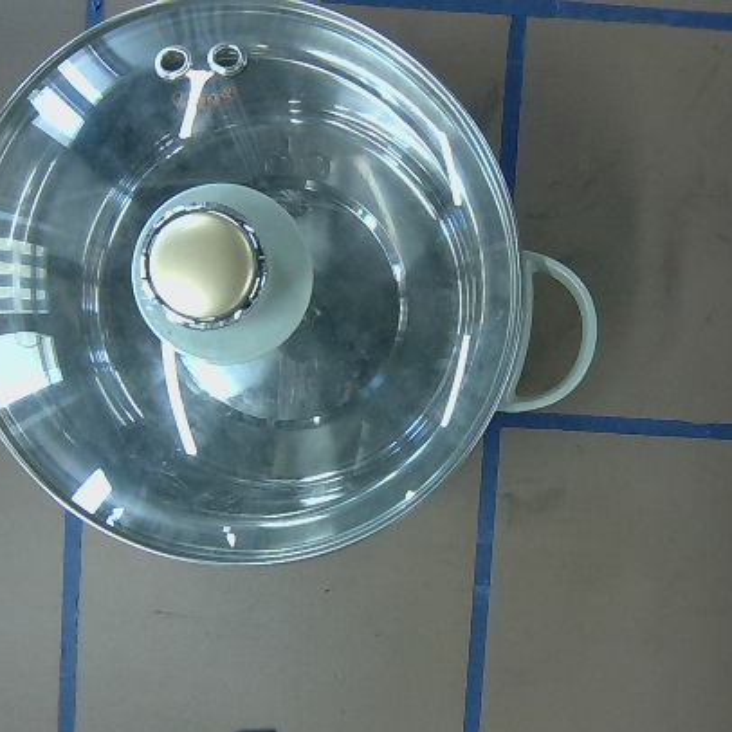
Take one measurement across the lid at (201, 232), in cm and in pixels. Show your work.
Real size ≈ 24.1 cm
Endpoints: (65, 45), (407, 512)
Apparent size = √((407 - 65)² + (512 - 45)²) = 579 px
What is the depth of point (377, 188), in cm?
42.9
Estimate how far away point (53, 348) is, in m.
0.39
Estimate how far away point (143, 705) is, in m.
0.50
